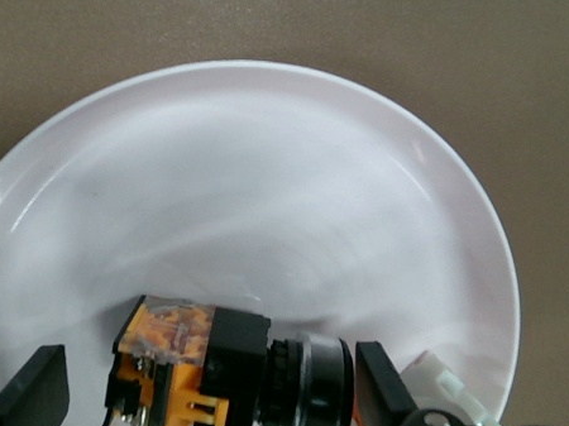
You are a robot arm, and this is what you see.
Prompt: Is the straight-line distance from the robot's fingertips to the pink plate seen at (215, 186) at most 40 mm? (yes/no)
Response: No.

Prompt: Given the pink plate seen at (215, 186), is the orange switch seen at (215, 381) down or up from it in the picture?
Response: Down.

